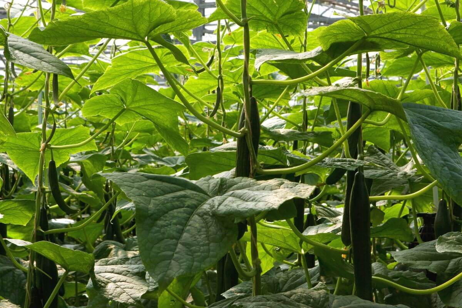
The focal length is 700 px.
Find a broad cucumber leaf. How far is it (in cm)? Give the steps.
Pixel: (195, 217)
Endpoints: (138, 231), (313, 187)
Size in pixels = sqrt((313 - 138)**2 + (231 - 187)**2) = 180 px
Actual size ~ 30.9 cm
Distance = focal length * actual size / size in pixels = 700 * 30.9 / 180 = 120.2 cm
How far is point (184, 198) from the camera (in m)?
1.25
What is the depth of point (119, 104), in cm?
190.2
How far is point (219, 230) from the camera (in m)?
1.19
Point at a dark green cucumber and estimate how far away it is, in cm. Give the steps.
Pixel: (349, 175)
Endpoints: (345, 244), (355, 103)
Size in pixels = sqrt((355 - 345)**2 + (244 - 103)**2) = 141 px
Actual size ~ 30.6 cm
Distance = focal length * actual size / size in pixels = 700 * 30.6 / 141 = 151.9 cm
